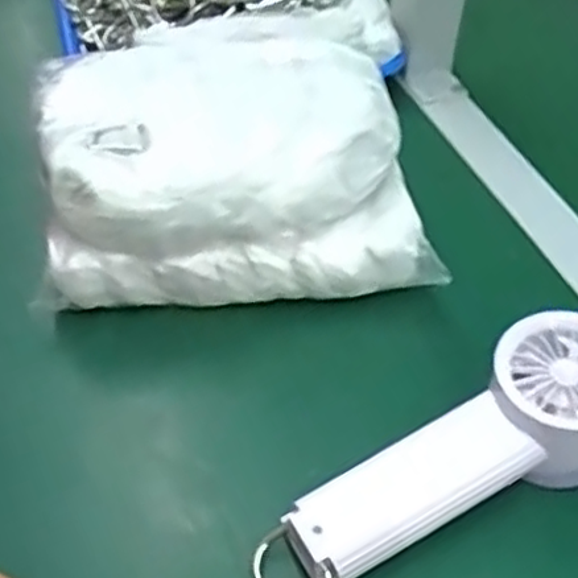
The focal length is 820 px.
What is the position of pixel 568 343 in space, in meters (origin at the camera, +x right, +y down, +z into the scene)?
(0.131, 0.026, 0.388)

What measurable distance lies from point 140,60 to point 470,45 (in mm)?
1053

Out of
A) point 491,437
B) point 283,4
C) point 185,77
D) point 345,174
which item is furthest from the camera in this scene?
point 283,4

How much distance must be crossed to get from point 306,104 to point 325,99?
0.51 inches

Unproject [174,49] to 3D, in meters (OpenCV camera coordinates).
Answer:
(-0.073, -0.154, 0.519)

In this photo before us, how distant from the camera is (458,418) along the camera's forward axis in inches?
15.28

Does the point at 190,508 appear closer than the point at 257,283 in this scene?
Yes

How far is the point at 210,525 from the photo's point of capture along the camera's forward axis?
1.290ft

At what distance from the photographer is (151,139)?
1.460 feet

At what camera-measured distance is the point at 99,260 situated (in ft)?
1.47

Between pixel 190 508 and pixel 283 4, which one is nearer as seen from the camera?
pixel 190 508

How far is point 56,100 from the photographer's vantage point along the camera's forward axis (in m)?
0.48

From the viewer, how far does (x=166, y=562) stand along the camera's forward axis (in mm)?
390

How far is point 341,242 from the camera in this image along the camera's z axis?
47.2 cm

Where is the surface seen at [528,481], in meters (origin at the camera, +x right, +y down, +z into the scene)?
(0.113, 0.090, 0.390)

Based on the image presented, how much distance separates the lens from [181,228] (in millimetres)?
440

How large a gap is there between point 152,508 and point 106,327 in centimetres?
12.5

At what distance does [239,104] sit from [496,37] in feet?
3.67

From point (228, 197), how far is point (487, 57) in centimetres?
117.0

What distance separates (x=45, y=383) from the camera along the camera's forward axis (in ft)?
1.64

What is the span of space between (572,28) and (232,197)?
125.4cm

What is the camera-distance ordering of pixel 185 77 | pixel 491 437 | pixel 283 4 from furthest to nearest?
pixel 283 4 > pixel 185 77 > pixel 491 437
